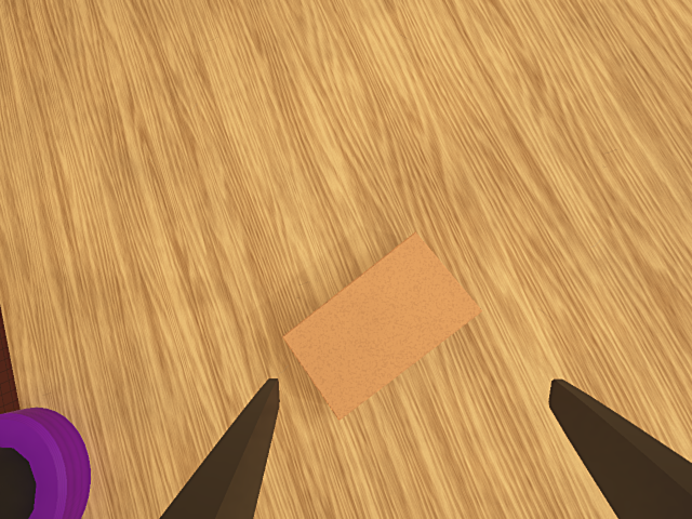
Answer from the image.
where's point (44, 411) from the tool tip, lateral vertical and depth
Measure in m. No need to be exact.

0.22 meters left, 0.09 meters down, 0.11 meters forward.

Do I correct left or right to get aligned with point (254, 360)?

Left.

Tell me how to nudge the arm so it's aiming right at point (105, 418). Measure in m. No need to be exact.

0.17 meters left, 0.10 meters down.

Camera-to-point (254, 360) range in m? No need to be exact.

~0.24 meters.

